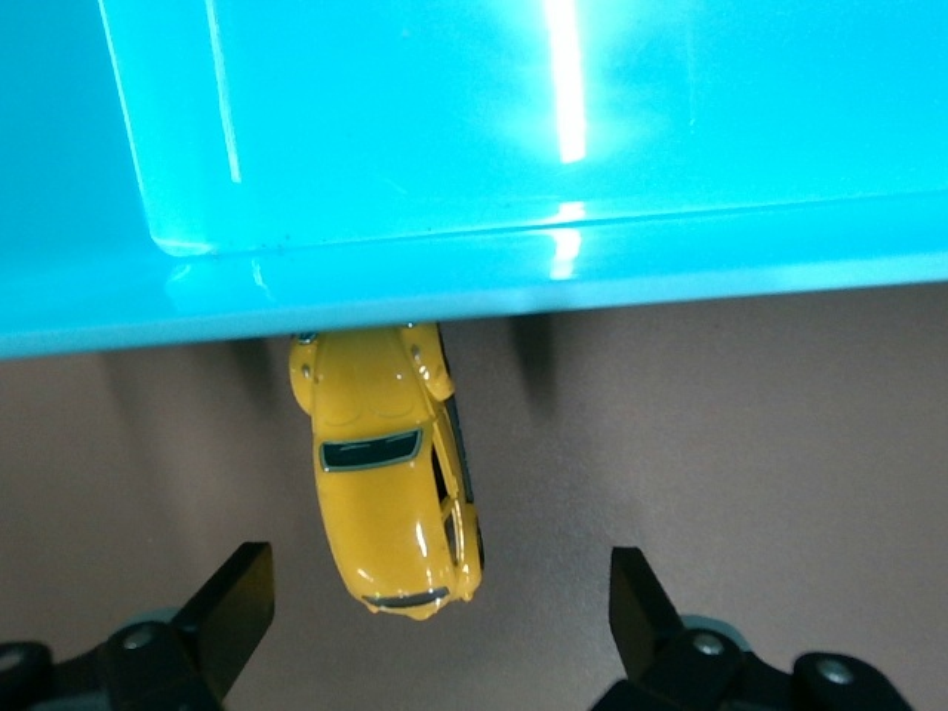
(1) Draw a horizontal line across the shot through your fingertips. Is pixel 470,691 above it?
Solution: no
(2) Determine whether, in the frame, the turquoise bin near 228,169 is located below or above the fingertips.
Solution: above
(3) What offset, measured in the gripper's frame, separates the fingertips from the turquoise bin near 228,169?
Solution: 66 millimeters left / 120 millimeters up / 21 millimeters forward
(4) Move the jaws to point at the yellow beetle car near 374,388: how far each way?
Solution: 21 millimeters left / 53 millimeters up
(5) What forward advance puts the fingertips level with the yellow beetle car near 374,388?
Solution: 11 millimeters
